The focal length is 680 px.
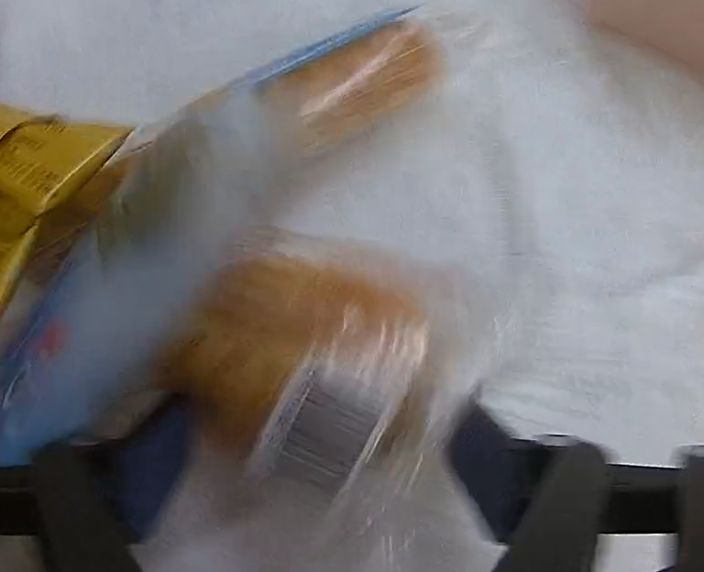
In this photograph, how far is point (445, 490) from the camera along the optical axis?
158mm

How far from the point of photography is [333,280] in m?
0.142

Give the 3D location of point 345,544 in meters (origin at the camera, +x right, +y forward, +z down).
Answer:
(-0.001, 0.155, 0.062)

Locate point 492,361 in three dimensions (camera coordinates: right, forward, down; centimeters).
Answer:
(3.6, 17.2, 2.0)

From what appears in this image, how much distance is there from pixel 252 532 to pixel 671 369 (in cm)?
11.3

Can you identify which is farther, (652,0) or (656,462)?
(652,0)

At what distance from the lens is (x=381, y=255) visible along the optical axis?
194mm

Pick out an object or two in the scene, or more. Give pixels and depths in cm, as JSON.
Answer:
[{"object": "wrapped bun", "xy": [308, 352], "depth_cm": 13.2}]

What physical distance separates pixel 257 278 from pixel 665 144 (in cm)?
13.6

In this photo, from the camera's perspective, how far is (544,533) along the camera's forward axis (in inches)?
2.85

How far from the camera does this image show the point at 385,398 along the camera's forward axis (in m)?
0.127

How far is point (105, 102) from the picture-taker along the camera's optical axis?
9.93 inches

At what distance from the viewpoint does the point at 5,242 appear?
0.440 ft

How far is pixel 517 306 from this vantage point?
0.586 feet

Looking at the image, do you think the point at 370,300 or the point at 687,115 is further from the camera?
the point at 687,115

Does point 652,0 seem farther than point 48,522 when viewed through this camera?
Yes

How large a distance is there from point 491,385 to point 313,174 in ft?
0.291
